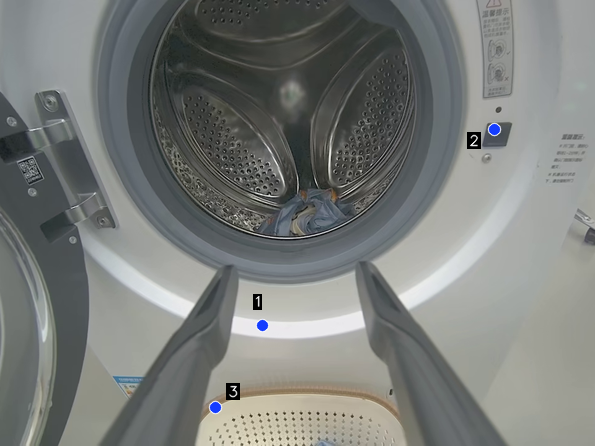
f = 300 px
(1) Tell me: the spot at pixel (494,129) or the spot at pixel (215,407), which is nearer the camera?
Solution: the spot at pixel (494,129)
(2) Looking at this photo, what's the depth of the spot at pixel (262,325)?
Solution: ~39.4 cm
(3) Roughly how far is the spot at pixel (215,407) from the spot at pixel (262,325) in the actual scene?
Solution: ~14.7 cm
